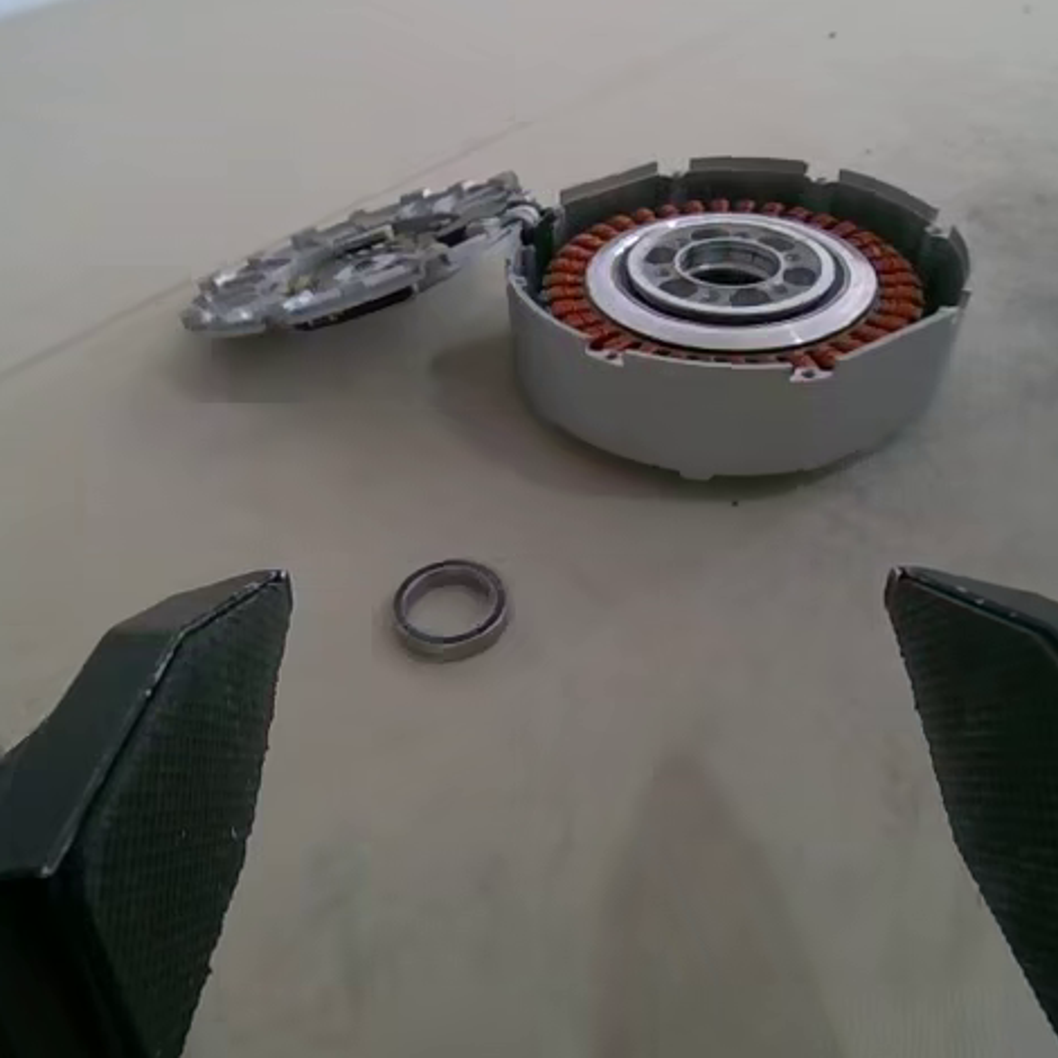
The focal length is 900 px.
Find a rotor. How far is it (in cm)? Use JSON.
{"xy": [359, 255], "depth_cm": 21.7}
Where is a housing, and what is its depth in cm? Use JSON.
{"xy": [734, 314], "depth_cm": 17.6}
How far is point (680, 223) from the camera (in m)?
0.206
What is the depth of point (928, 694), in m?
0.093
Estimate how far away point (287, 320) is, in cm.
20.2
